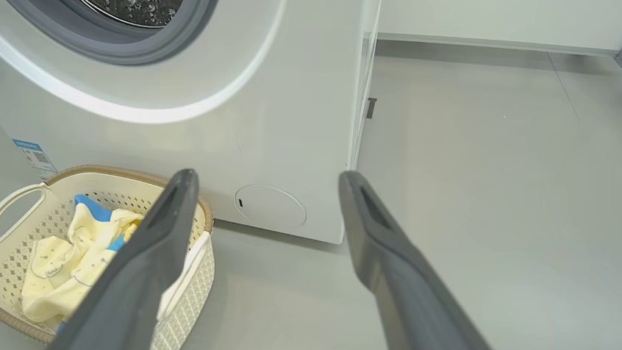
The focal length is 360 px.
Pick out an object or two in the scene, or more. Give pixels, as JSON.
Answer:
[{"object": "basket", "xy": [4, 229]}]

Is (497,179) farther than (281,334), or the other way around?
(497,179)

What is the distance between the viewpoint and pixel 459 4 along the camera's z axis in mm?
858

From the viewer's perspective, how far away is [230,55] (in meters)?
0.367

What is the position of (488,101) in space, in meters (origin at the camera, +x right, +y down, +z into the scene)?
(0.389, -0.164, 0.861)

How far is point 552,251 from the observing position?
59.5 cm

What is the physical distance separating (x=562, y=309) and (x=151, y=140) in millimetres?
583

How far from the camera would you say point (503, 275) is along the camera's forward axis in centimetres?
56.4

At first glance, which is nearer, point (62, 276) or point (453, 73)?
point (62, 276)

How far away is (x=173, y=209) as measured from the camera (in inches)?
3.32

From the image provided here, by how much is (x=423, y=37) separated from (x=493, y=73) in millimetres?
189

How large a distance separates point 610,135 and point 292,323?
73.0cm

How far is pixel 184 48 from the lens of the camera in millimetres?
373

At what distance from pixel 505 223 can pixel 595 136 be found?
331 mm

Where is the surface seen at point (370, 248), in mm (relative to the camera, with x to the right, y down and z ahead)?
(13, 17, 87)

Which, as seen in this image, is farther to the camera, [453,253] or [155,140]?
[453,253]

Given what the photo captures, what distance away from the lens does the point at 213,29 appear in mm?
351

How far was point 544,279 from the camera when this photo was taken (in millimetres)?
563
